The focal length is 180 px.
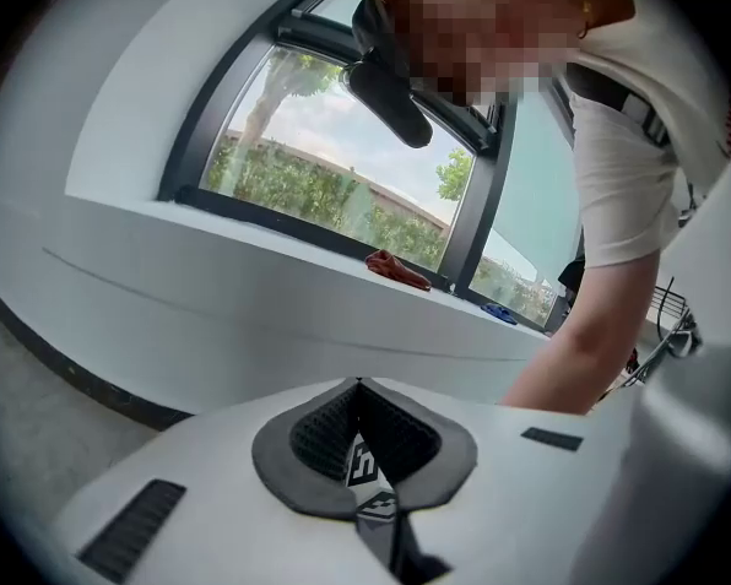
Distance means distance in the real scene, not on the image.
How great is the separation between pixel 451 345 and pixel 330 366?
0.761 ft

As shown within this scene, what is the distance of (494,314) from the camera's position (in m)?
0.58

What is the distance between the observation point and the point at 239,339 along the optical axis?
0.665 ft

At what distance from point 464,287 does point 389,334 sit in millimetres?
514

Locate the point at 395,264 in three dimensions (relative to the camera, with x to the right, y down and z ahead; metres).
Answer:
(0.064, -0.059, 0.385)

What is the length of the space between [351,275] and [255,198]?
0.48 metres

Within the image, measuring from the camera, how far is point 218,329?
19.0cm

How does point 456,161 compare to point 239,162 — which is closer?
point 239,162

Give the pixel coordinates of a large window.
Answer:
[332, 158]

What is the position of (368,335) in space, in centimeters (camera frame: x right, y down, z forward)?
(0.5, 6.2, 26.3)

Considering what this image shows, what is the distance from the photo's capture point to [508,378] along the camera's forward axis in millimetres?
528

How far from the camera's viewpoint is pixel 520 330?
44.9 centimetres

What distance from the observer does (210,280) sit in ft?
0.56

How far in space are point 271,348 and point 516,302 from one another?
1.44m

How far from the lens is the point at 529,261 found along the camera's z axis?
98.3 cm

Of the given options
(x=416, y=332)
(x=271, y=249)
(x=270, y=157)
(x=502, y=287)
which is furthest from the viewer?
(x=502, y=287)

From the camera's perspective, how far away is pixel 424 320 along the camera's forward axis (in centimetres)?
29.1

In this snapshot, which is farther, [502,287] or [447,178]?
[502,287]

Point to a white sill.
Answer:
(292, 245)
